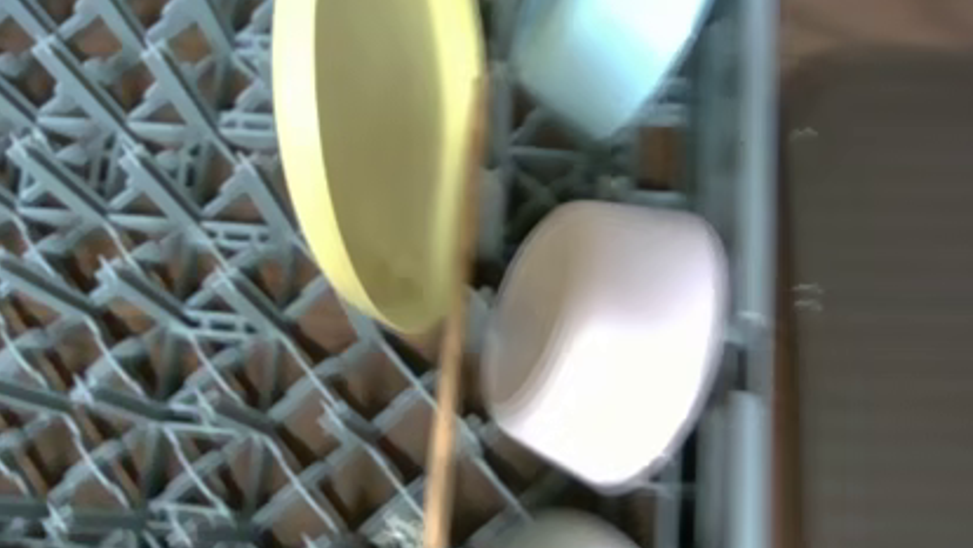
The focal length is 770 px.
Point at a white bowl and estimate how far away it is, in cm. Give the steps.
Position in the image: (607, 316)
Edge pixels: (560, 464), (651, 209)
Apparent span = √((651 - 560)² + (464 - 209)²) = 271 px
Real span ≈ 10.4 cm
Depth = focal length × real span / apparent span = 770 × 10.4 / 271 = 29.5 cm
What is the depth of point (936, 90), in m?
0.418
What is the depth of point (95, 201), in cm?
41.1
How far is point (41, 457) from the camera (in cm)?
39.4
